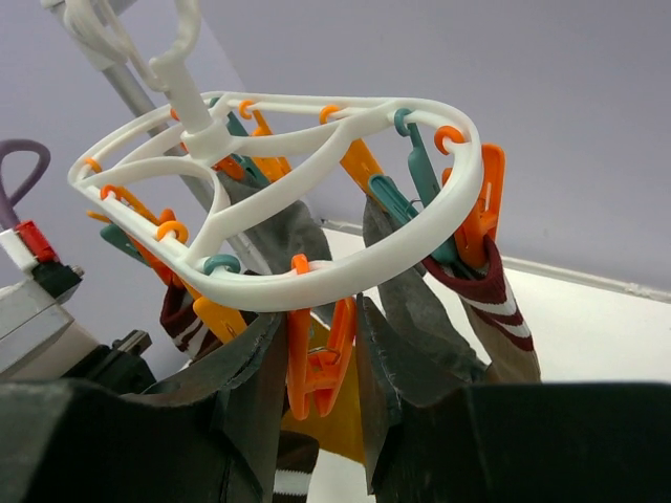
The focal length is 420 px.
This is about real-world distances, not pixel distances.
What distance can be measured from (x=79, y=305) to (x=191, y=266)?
631mm

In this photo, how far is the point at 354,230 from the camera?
2.816 ft

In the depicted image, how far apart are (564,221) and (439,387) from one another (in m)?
0.558

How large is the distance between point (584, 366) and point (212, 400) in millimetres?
534

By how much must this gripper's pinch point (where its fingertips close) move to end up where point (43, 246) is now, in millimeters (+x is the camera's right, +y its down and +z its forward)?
(-113, -22, 15)

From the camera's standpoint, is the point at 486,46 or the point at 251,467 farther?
the point at 486,46

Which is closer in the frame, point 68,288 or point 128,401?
point 128,401

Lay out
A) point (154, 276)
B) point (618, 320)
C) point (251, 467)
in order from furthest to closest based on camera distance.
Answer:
point (154, 276) → point (618, 320) → point (251, 467)

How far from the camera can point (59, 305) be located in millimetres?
162

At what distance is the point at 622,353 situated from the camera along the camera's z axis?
0.476 m

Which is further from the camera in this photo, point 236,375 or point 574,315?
point 574,315

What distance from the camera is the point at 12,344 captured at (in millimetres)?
145

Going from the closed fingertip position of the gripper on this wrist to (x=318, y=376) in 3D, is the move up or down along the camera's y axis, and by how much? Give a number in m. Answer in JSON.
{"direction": "down", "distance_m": 0.025}

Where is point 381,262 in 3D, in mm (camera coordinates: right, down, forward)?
(13, 2, 121)

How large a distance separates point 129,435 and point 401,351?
0.065 meters

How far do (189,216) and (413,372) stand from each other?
0.750 metres

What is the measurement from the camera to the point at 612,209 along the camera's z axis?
0.493 meters

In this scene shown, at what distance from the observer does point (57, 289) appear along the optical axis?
16.2 cm

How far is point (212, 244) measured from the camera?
6.27 inches

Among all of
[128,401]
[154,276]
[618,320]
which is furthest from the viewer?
[154,276]

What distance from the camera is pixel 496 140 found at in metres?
0.519

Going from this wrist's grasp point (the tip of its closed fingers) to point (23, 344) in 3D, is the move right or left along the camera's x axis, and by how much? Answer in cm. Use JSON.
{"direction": "left", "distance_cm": 10.8}

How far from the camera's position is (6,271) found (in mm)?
586

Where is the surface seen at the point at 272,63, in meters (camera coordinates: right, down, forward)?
(-0.104, -0.305, 0.658)

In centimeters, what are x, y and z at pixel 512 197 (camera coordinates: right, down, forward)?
(24.2, -7.9, 57.2)

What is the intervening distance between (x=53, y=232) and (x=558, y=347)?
0.726 m

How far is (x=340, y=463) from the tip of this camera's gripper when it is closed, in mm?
434
